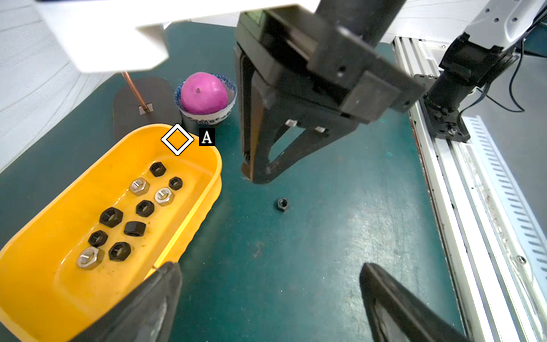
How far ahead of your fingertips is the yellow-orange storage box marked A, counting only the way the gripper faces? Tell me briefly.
Close to 22.9 centimetres.
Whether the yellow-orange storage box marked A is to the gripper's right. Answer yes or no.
No
